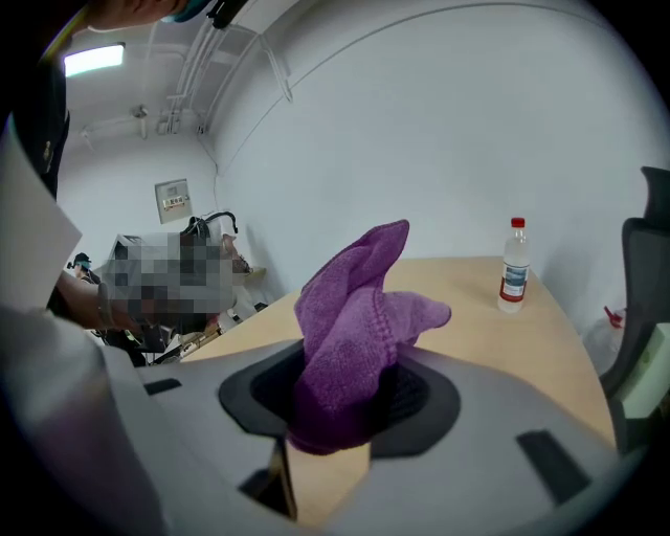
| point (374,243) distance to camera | 11.0 centimeters |
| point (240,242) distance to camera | 201.2 centimeters |
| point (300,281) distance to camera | 144.7 centimeters |
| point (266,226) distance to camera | 149.7 centimeters |
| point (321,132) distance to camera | 81.9 centimeters |
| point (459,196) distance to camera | 56.1 centimeters |
